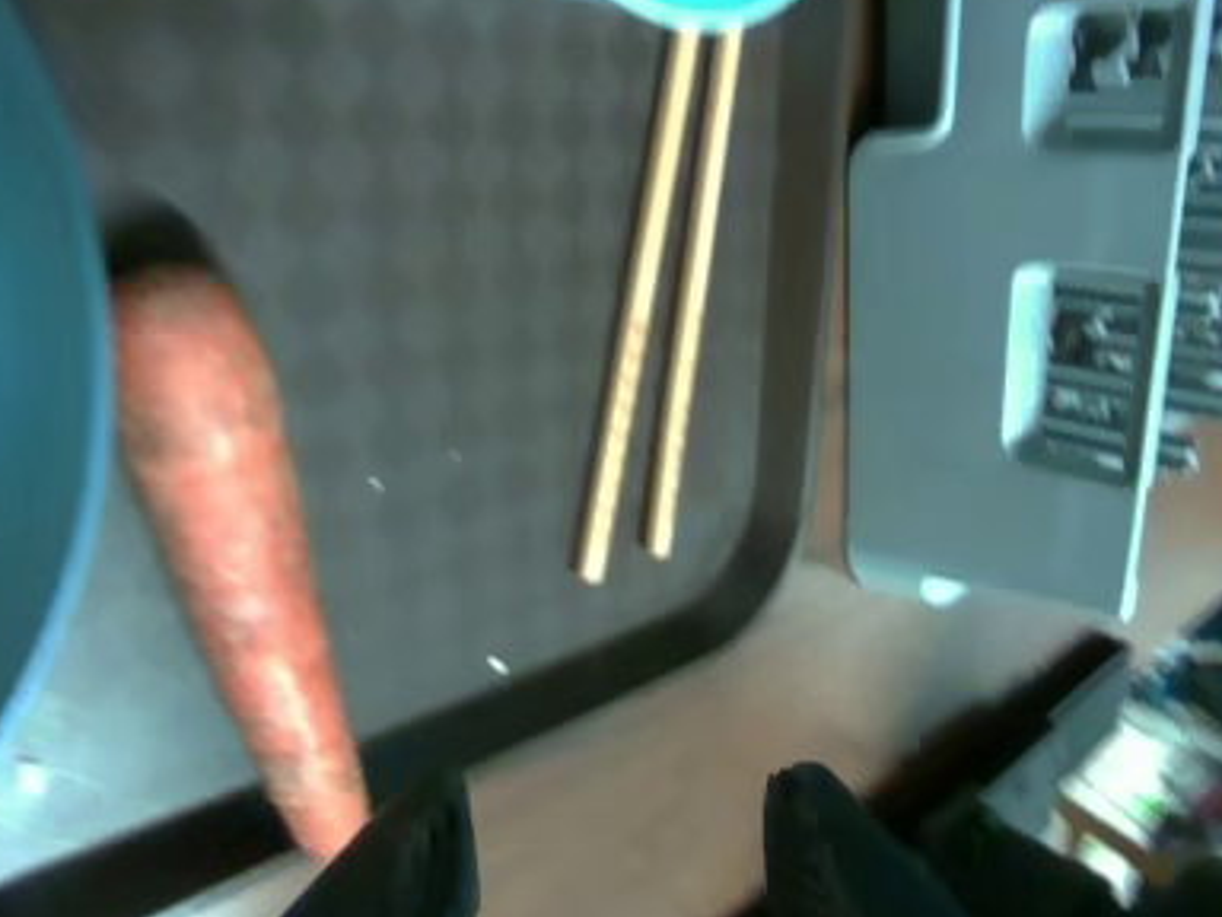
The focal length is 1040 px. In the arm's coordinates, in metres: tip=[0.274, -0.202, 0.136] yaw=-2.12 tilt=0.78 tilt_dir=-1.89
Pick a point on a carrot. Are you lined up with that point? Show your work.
Carrot: at (202, 396)
Where the gripper would land if it went straight down: (125, 483)
Offset right in the image ≈ 0.012 m
Offset up in the image ≈ 0.015 m
Image right, in the arm's axes = (cos(yaw), sin(yaw)) = (cos(-2.12), sin(-2.12)) = (-0.522, -0.853)
Image up, in the arm's axes = (-sin(yaw), cos(yaw)) = (0.853, -0.522)
Move = offset right * image right + offset up * image up = 0.012 * (-0.522, -0.853) + 0.015 * (0.853, -0.522) = (0.007, -0.018) m
Target = tip + move = (0.274, -0.202) + (0.007, -0.018) = (0.281, -0.220) m
Distance to move = sqrt(0.007^2 + (-0.018)^2) = 0.019 m
Lined up (within 0.02 m)? 0.019 < 0.02, so yes
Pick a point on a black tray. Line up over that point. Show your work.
Black tray: at (348, 100)
Where the gripper would land if it went straight down: (125, 483)
Offset right in the image ≈ 0.057 m
Offset up in the image ≈ 0.066 m
Image right, in the arm's axes = (cos(yaw), sin(yaw)) = (cos(-2.12), sin(-2.12)) = (-0.522, -0.853)
Image up, in the arm's axes = (-sin(yaw), cos(yaw)) = (0.853, -0.522)
Move = offset right * image right + offset up * image up = 0.057 * (-0.522, -0.853) + 0.066 * (0.853, -0.522) = (0.027, -0.083) m
Target = tip + move = (0.274, -0.202) + (0.027, -0.083) = (0.301, -0.285) m
Distance to move = sqrt(0.027^2 + (-0.083)^2) = 0.087 m
Already lined up (within 0.02 m)? 0.087 >= 0.02, so no
